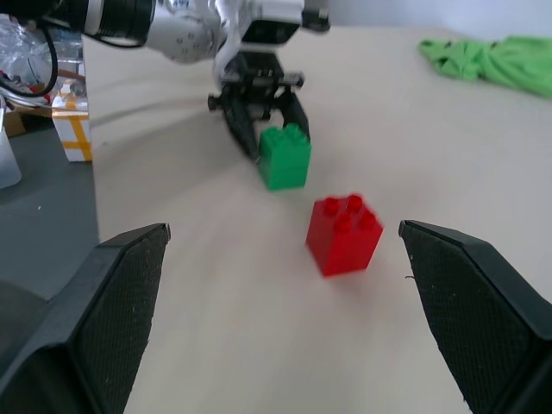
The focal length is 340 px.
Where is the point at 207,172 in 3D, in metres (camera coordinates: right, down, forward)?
(-0.053, -0.028, 0.284)

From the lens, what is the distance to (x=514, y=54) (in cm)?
53.8

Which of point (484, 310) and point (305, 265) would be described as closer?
point (484, 310)

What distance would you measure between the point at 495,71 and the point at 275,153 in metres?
0.480

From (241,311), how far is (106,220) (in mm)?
120

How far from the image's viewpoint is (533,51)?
529mm

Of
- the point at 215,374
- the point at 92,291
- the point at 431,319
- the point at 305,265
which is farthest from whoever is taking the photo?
the point at 305,265

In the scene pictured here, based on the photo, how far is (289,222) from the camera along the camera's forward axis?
0.799 feet

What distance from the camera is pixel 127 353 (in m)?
0.070

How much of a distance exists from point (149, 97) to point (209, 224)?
22.8cm

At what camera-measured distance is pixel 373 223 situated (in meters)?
0.193

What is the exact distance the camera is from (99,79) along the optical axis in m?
0.421

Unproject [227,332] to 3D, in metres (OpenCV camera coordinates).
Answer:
(-0.023, 0.066, 0.177)

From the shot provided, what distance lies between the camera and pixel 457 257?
2.97 inches

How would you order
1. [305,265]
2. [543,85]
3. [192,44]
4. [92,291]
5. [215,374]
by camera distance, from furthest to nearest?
1. [543,85]
2. [192,44]
3. [305,265]
4. [215,374]
5. [92,291]

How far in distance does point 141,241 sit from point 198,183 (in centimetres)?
19.5

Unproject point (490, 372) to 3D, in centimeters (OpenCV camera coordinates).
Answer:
(4.2, 3.2, 6.4)

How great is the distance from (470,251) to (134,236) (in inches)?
3.02

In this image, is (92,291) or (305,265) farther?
(305,265)

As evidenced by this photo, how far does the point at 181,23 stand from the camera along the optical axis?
31.6cm

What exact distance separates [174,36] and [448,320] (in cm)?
33.4

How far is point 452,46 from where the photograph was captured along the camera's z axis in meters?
0.576

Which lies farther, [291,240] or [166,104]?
[166,104]
